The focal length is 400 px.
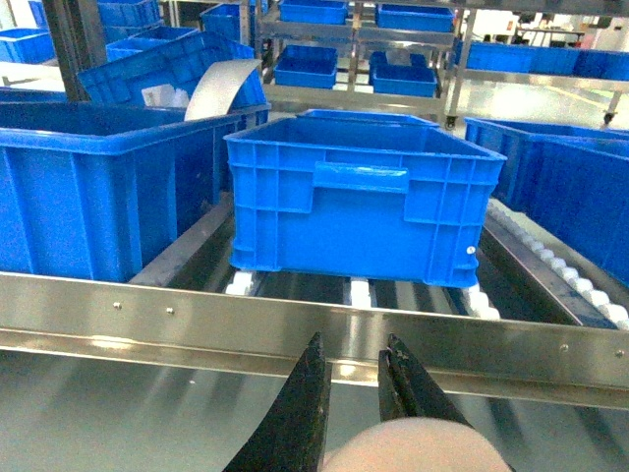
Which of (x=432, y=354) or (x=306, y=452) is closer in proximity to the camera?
(x=306, y=452)

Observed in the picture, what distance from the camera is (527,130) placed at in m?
0.988

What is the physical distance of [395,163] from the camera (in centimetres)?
42.0

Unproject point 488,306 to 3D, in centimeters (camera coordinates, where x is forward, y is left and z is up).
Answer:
(47.1, -19.8, -7.3)

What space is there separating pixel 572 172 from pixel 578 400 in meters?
0.429

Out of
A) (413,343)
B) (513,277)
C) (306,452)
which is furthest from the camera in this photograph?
(513,277)

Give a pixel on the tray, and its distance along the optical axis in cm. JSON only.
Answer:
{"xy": [423, 447], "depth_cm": 6.0}

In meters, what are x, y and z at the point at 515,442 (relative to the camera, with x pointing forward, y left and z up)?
(0.650, -0.318, -0.327)

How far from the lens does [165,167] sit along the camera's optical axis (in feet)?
1.565

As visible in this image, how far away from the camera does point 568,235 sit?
2.253 ft

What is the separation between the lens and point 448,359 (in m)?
0.404

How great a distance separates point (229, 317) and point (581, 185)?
24.09 inches

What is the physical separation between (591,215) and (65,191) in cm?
71.9

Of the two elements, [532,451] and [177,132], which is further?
[532,451]

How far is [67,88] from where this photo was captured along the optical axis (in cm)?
93.9

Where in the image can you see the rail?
(198,320)

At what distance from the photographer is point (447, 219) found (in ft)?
1.462

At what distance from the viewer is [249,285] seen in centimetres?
47.8

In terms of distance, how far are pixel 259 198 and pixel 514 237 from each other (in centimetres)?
43.0
